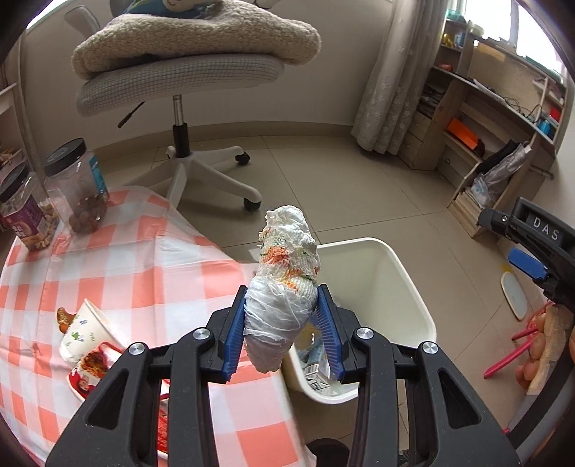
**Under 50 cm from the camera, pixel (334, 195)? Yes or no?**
No

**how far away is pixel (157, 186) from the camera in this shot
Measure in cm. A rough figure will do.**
77 cm

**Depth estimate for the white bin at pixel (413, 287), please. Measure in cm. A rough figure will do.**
31 cm

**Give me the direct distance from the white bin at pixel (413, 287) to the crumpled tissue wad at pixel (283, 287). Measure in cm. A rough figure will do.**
30 cm

